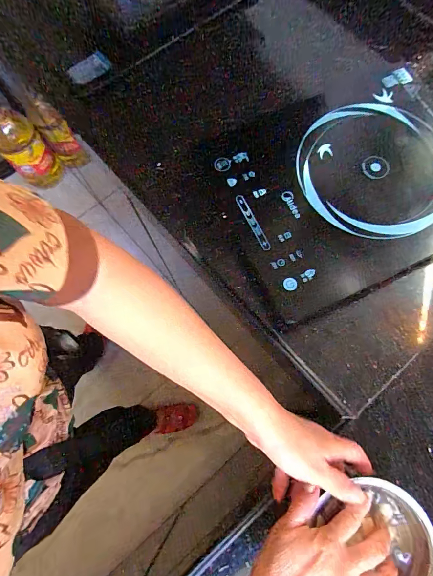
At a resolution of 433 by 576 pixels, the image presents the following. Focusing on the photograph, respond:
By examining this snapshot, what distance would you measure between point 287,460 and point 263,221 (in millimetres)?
293

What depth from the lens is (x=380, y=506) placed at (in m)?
0.310

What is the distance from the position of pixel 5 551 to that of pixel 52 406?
15.2cm

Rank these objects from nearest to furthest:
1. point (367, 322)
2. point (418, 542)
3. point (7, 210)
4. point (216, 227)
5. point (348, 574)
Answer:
point (7, 210) → point (348, 574) → point (418, 542) → point (367, 322) → point (216, 227)

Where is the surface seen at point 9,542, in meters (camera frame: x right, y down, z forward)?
(-0.137, 0.172, 0.222)

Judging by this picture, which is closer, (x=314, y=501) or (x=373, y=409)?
(x=314, y=501)

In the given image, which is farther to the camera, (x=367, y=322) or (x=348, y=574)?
(x=367, y=322)

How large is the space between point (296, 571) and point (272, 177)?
1.395 ft

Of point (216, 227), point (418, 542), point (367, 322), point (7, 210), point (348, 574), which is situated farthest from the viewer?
point (216, 227)

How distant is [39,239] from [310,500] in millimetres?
312

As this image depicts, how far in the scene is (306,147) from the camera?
44.9 cm

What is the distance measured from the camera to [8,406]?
0.766ft

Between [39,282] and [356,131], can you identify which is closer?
[39,282]

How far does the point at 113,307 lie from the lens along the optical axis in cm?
28.7

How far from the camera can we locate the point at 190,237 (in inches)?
18.86

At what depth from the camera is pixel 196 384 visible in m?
0.300

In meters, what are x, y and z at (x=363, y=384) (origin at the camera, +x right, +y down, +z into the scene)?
(0.183, 0.121, 0.388)

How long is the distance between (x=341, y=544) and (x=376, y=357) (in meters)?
0.212

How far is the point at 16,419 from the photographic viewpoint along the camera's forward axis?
0.806 feet

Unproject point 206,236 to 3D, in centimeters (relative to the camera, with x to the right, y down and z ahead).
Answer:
(-1.0, -6.9, 47.7)

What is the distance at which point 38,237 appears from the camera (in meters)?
0.231

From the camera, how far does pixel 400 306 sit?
0.415m

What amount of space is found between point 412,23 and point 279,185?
40.0cm
